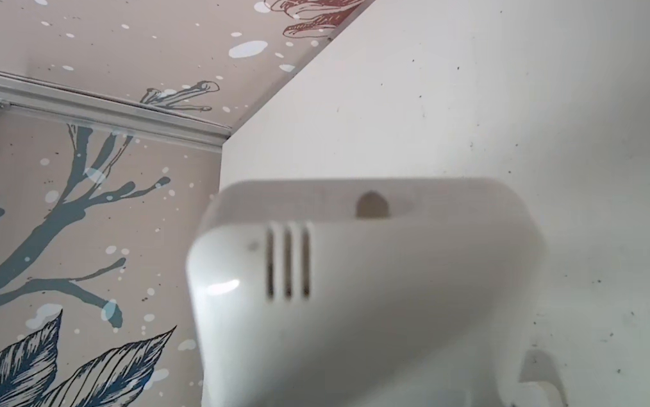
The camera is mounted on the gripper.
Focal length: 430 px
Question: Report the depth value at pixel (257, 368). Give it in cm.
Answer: Pixel (257, 368) sits 6.7 cm from the camera.

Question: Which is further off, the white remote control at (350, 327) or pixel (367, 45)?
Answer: Measured from the camera, the farther of the white remote control at (350, 327) and pixel (367, 45) is pixel (367, 45).

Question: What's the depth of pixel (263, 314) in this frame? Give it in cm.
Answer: Pixel (263, 314) appears at a camera distance of 6.3 cm.

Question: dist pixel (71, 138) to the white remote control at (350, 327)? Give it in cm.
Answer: A straight line from pixel (71, 138) to the white remote control at (350, 327) would be 78.8 cm long.

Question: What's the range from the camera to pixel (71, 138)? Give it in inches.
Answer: From the lens, pixel (71, 138) is about 28.7 in away.

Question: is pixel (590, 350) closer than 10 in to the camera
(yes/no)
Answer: Yes

